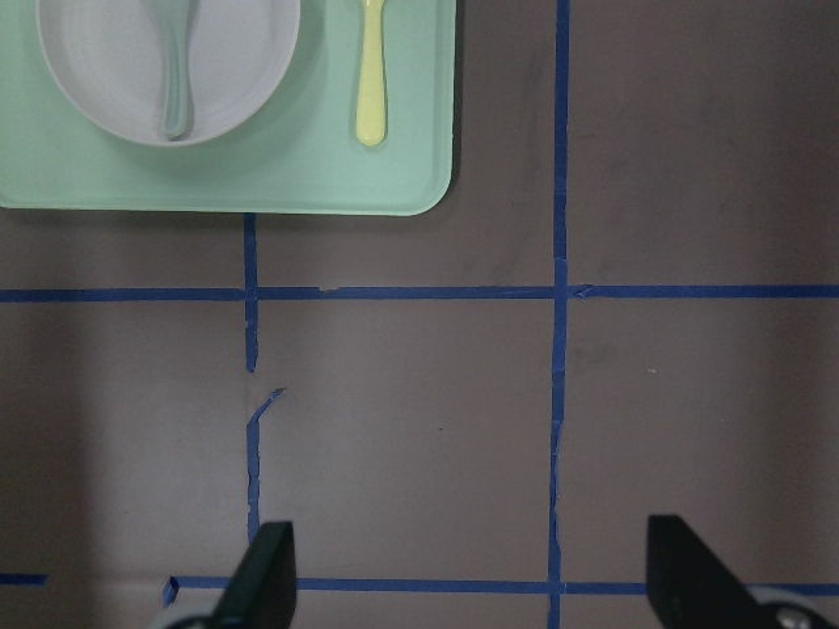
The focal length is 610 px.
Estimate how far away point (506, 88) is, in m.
0.465
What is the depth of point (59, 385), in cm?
48.9
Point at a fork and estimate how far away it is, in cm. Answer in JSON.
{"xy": [374, 77], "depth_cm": 46.4}
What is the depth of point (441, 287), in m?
0.474
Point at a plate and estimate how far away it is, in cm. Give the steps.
Position in the image: (256, 77)
Opposite edges: (50, 73), (285, 73)
Span in pixels = 285 − 50 = 235 px
True span ≈ 17.4 cm
Depth = focal length × true span ÷ span in pixels = 610 × 17.4 ÷ 235 = 45.2 cm
